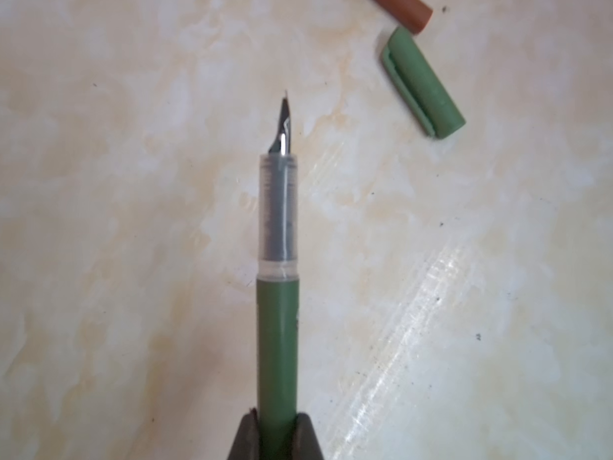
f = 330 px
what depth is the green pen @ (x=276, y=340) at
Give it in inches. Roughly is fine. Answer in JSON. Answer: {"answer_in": 3}
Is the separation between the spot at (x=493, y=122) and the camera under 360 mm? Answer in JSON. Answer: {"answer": true}
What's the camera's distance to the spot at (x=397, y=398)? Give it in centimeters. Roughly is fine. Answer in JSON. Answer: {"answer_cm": 16}
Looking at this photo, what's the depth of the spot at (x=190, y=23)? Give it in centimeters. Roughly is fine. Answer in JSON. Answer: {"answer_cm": 17}
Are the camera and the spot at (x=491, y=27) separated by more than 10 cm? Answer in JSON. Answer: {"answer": true}
